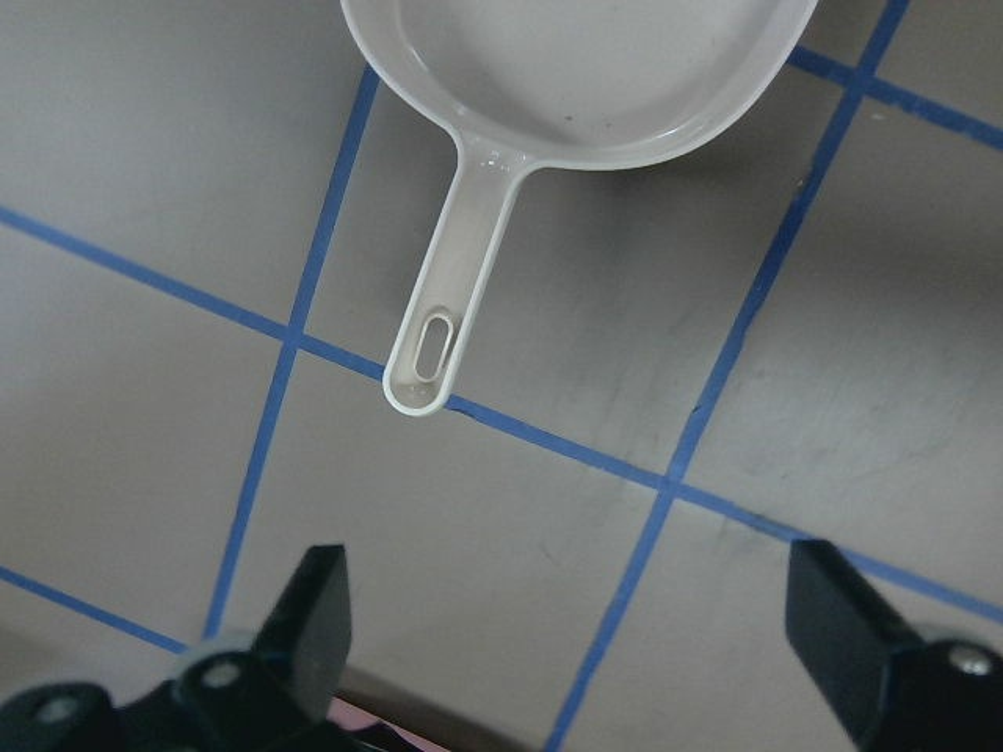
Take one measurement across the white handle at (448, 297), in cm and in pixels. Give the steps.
True size: about 12.8 cm
Opposite edges: (413, 414), (496, 146)
Size in the image = sqrt((496 - 413)^2 + (414 - 146)^2) = 281 px
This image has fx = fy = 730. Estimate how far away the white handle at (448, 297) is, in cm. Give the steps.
Depth = focal length * true size / size in the image = 730 * 12.8 / 281 = 33.3 cm
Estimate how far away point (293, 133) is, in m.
0.407
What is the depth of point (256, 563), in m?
0.472
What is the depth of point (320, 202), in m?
0.414
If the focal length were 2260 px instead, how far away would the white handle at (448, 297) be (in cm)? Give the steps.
Depth = focal length * true size / size in the image = 2260 * 12.8 / 281 = 102.9 cm
